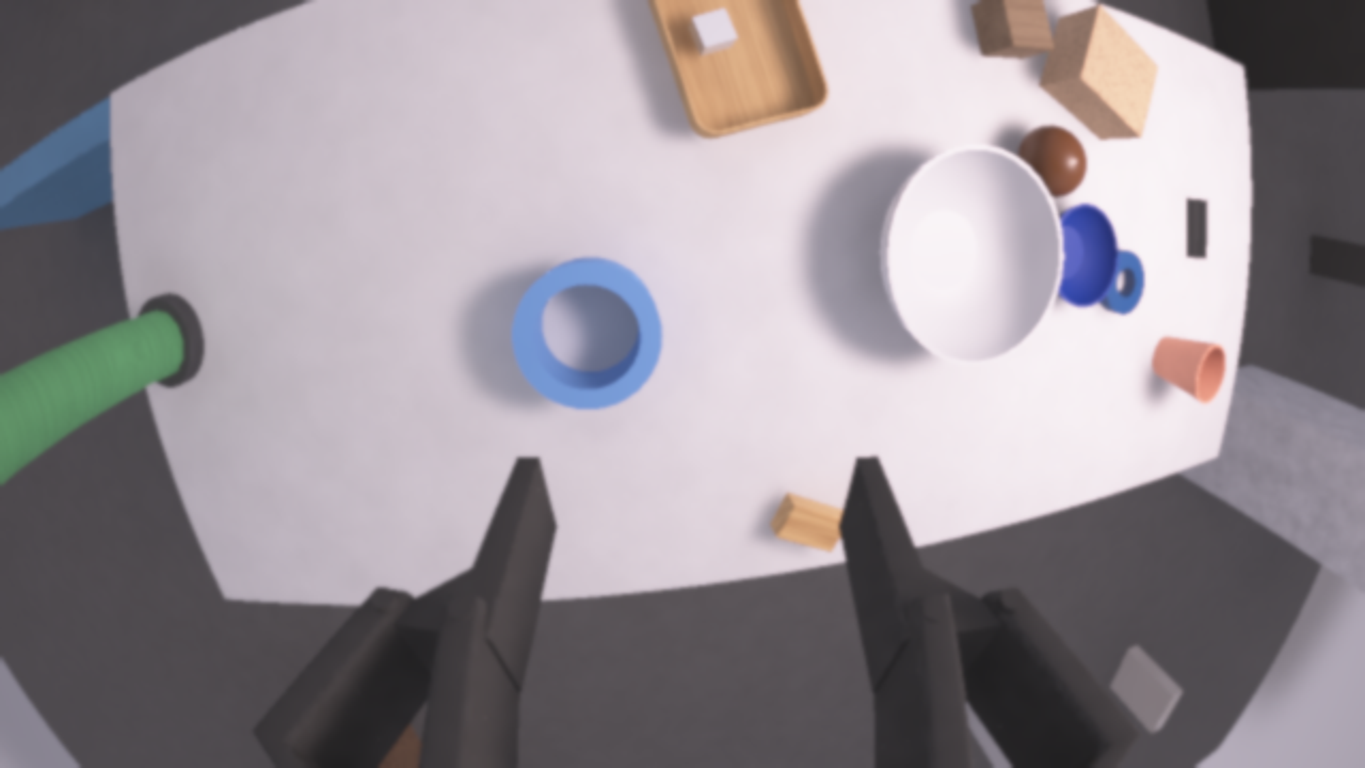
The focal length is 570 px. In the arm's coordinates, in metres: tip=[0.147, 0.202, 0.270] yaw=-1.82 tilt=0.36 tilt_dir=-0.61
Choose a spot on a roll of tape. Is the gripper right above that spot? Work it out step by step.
Roll of tape: pixel (574, 380)
Going straight down, the gripper lands at: (644, 300)
Error right in the picture ≈ -0.054 m
Error up in the picture ≈ -0.060 m
Picture right, in the arm's axes = (cos(yaw), sin(yaw)) = (cos(-1.82), sin(-1.82)) = (-0.247, -0.969)
Picture up, in the arm's axes = (-sin(yaw), cos(yaw)) = (0.969, -0.247)
Move = error right × picture right + error up × picture up = -0.054 × (-0.247, -0.969) + (-0.060) × (0.969, -0.247) = (-0.045, 0.067) m
Goal = tip + move = (0.147, 0.202) + (-0.045, 0.067) = (0.102, 0.269) m
Distance to move = √((-0.045)² + 0.067²) = 0.081 m
Lined up (within 0.02 m)? 0.081 ≥ 0.02, so no
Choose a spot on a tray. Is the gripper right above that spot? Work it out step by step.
Tray: pixel (743, 69)
Going straight down, the gripper lands at: (644, 300)
Error right in the picture ≈ 0.079 m
Error up in the picture ≈ 0.175 m
Picture right, in the arm's axes = (cos(yaw), sin(yaw)) = (cos(-1.82), sin(-1.82)) = (-0.247, -0.969)
Picture up, in the arm's axes = (-sin(yaw), cos(yaw)) = (0.969, -0.247)
Move = error right × picture right + error up × picture up = 0.079 × (-0.247, -0.969) + 0.175 × (0.969, -0.247) = (0.150, -0.120) m
Goal = tip + move = (0.147, 0.202) + (0.150, -0.120) = (0.297, 0.082) m
Distance to move = √(0.150² + (-0.120)²) = 0.192 m
Lined up (within 0.02 m)? 0.192 ≥ 0.02, so no
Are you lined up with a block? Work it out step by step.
Block: pixel (713, 33)
Going straight down, the gripper lands at: (644, 300)
Error right in the picture ≈ 0.052 m
Error up in the picture ≈ 0.196 m
Picture right, in the arm's axes = (cos(yaw), sin(yaw)) = (cos(-1.82), sin(-1.82)) = (-0.247, -0.969)
Picture up, in the arm's axes = (-sin(yaw), cos(yaw)) = (0.969, -0.247)
Move = error right × picture right + error up × picture up = 0.052 × (-0.247, -0.969) + 0.196 × (0.969, -0.247) = (0.177, -0.099) m
Goal = tip + move = (0.147, 0.202) + (0.177, -0.099) = (0.324, 0.103) m
Distance to move = √(0.177² + (-0.099)²) = 0.203 m
Lined up (within 0.02 m)? 0.203 ≥ 0.02, so no
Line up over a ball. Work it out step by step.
Ball: pixel (1054, 158)
Going straight down, the gripper lands at: (644, 300)
Error right in the picture ≈ 0.337 m
Error up in the picture ≈ 0.125 m
Picture right, in the arm's axes = (cos(yaw), sin(yaw)) = (cos(-1.82), sin(-1.82)) = (-0.247, -0.969)
Picture up, in the arm's axes = (-sin(yaw), cos(yaw)) = (0.969, -0.247)
Move = error right × picture right + error up × picture up = 0.337 × (-0.247, -0.969) + 0.125 × (0.969, -0.247) = (0.038, -0.357) m
Goal = tip + move = (0.147, 0.202) + (0.038, -0.357) = (0.185, -0.155) m
Distance to move = √(0.038² + (-0.357)²) = 0.359 m
Lined up already (within 0.02 m)? 0.359 ≥ 0.02, so no
